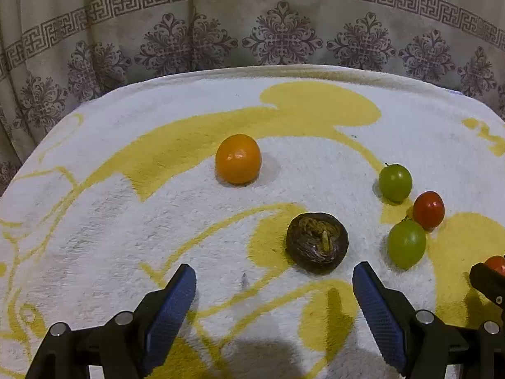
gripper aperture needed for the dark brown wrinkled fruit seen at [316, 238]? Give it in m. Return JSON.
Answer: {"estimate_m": 0.039}
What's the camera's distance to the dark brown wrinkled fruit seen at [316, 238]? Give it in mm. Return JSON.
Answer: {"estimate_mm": 146}
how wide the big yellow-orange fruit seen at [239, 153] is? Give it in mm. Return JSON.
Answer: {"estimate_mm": 36}
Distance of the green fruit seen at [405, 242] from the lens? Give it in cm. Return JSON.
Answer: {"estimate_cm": 14.3}
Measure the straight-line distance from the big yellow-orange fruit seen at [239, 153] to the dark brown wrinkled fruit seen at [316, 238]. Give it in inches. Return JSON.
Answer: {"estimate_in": 3.5}
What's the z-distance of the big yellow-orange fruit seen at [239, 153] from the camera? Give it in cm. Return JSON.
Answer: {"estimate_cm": 18.9}
